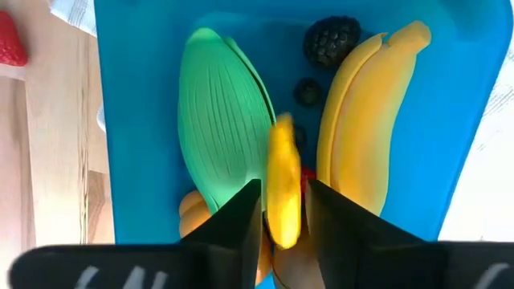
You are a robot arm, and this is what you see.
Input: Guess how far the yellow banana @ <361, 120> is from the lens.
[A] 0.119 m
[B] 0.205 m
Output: [A] 0.119 m
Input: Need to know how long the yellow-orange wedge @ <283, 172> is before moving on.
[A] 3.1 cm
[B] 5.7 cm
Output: [B] 5.7 cm
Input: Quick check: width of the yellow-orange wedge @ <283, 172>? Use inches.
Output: 0.5 in
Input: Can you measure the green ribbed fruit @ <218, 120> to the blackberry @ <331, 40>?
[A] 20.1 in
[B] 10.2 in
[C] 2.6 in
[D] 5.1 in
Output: [C] 2.6 in
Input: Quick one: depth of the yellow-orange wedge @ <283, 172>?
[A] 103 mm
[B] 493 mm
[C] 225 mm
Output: [A] 103 mm
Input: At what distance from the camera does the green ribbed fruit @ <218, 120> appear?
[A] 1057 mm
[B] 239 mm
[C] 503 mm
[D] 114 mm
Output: [D] 114 mm
